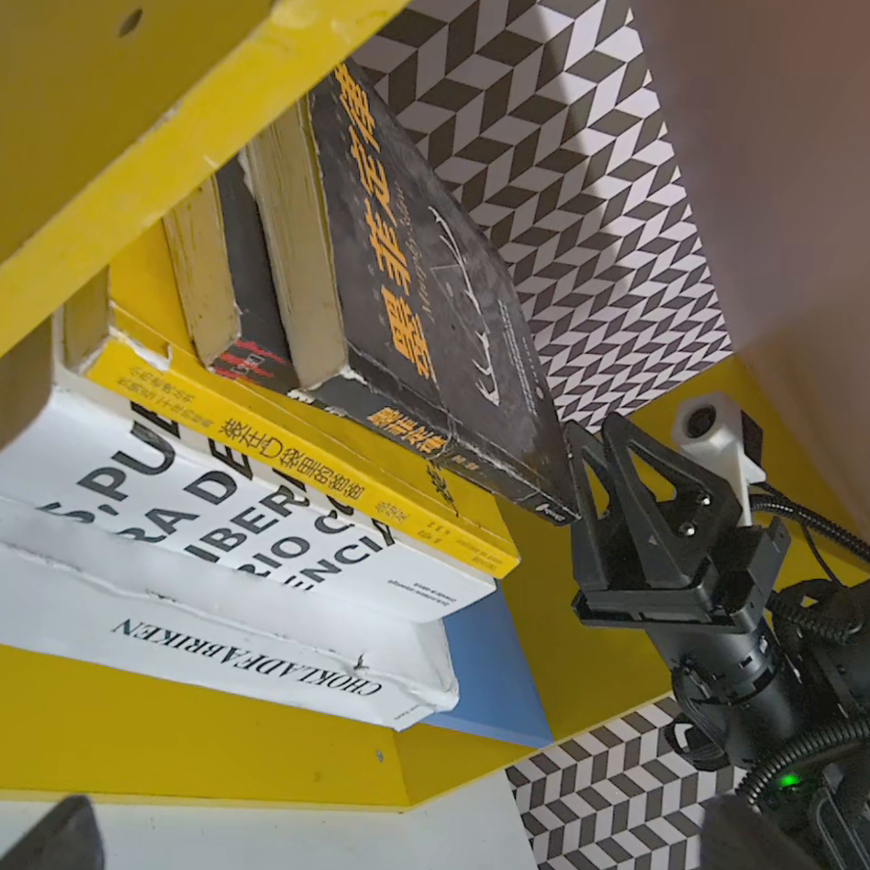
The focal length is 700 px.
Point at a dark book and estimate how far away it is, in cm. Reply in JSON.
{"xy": [217, 241], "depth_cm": 17.8}
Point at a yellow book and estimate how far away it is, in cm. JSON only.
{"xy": [126, 340], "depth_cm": 15.4}
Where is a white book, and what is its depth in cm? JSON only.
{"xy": [56, 445], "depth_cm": 16.3}
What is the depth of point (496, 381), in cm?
28.1
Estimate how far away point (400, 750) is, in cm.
60.0
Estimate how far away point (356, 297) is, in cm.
18.9
